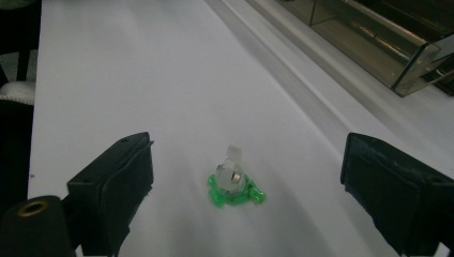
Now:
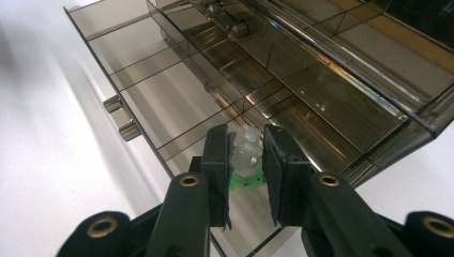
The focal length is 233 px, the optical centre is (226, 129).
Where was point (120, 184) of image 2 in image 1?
[256, 60]
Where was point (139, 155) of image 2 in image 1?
[269, 45]
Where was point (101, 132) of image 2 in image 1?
[233, 28]
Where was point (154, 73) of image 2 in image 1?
out of view
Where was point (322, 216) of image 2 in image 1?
on the gripper
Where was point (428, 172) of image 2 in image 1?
out of view
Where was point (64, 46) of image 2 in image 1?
out of view
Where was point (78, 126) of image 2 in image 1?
[214, 24]
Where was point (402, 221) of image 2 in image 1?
out of view
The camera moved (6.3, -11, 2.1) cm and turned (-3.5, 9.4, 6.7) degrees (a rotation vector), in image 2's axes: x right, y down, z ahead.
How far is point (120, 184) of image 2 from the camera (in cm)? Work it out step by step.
Same point in image 1: (256, 60)
Lens distortion: small
Without the rotation = (256, 60) rotated by (3.5, -9.4, -6.7) degrees = (209, 44)
Shift in y = 44 − 184 = -140 px
Pixels from centre = 44 − 129 = -85 px
Depth = (focal length × move down − pixels from centre × move ahead) / shift = (233 × (-11) − (-85) × 2.1) / (-140) = (-2563 − (-178.5)) / (-140) = -2384.5 / (-140) = 17.0 cm
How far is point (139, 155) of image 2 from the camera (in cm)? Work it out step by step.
Same point in image 1: (269, 45)
Lens distortion: small
Without the rotation = (269, 45) rotated by (3.5, -9.4, -6.7) degrees = (220, 27)
Shift in y = 27 − 155 = -128 px
Pixels from centre = 27 − 129 = -102 px
Depth = (focal length × move down − pixels from centre × move ahead) / shift = (233 × (-11) − (-102) × 2.1) / (-128) = (-2563 − (-214.2)) / (-128) = -2348.8 / (-128) = 18.4 cm
